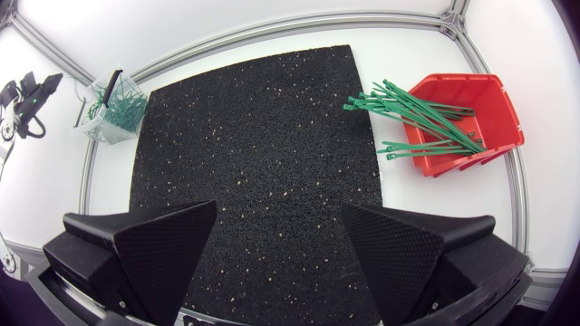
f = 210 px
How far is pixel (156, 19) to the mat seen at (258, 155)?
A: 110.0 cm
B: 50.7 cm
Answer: B: 50.7 cm
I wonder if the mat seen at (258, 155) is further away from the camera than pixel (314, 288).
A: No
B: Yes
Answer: B: Yes
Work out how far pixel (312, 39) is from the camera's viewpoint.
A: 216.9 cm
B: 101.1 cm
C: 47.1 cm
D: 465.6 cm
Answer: C: 47.1 cm
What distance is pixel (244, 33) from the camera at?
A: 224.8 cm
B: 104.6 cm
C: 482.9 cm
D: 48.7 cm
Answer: D: 48.7 cm
